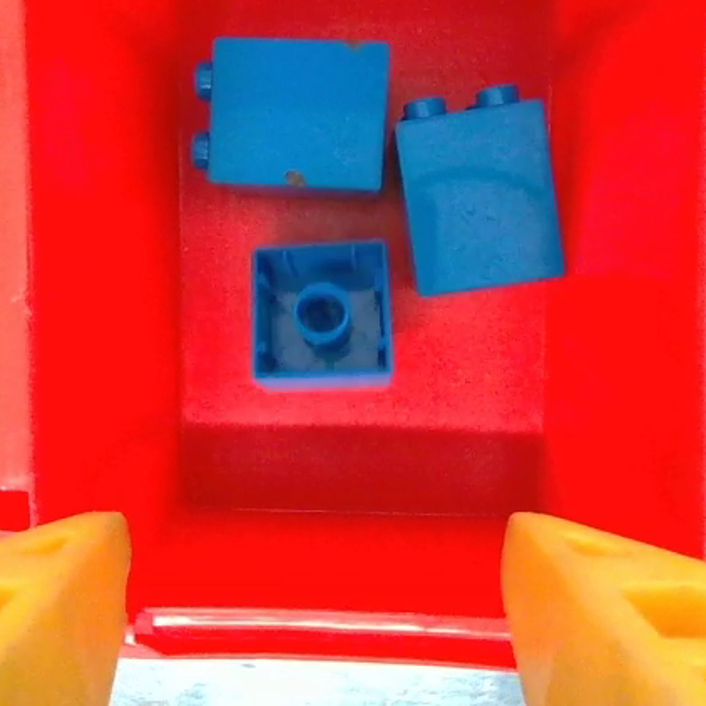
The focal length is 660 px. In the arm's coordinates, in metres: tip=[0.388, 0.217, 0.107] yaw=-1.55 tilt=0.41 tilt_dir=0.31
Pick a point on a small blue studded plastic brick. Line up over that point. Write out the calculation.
Small blue studded plastic brick: pixel (322, 300)
Spot straight below the gripper: (356, 410)
Offset right in the image ≈ -0.006 m
Offset up in the image ≈ 0.030 m
Image right, in the arm's axes = (cos(yaw), sin(yaw)) = (cos(-1.55), sin(-1.55)) = (0.021, -1.000)
Image up, in the arm's axes = (-sin(yaw), cos(yaw)) = (1.000, 0.021)
Move = offset right × image right + offset up × image up = -0.006 × (0.021, -1.000) + 0.030 × (1.000, 0.021) = (0.030, 0.007) m
New position = tip + move = (0.388, 0.217) + (0.030, 0.007) = (0.418, 0.224) m
Distance to move = √(0.030² + 0.007²) = 0.031 m
Lined up to begin with (within 0.02 m)? 0.031 ≥ 0.02, so no
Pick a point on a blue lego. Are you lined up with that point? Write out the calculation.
Blue lego: pixel (296, 104)
Spot straight below the gripper: (356, 410)
Offset right in the image ≈ -0.010 m
Offset up in the image ≈ 0.073 m
Image right, in the arm's axes = (cos(yaw), sin(yaw)) = (cos(-1.55), sin(-1.55)) = (0.021, -1.000)
Image up, in the arm's axes = (-sin(yaw), cos(yaw)) = (1.000, 0.021)
Move = offset right × image right + offset up × image up = -0.010 × (0.021, -1.000) + 0.073 × (1.000, 0.021) = (0.073, 0.012) m
New position = tip + move = (0.388, 0.217) + (0.073, 0.012) = (0.461, 0.229) m
Distance to move = √(0.073² + 0.012²) = 0.074 m
Lined up (within 0.02 m)? 0.074 ≥ 0.02, so no
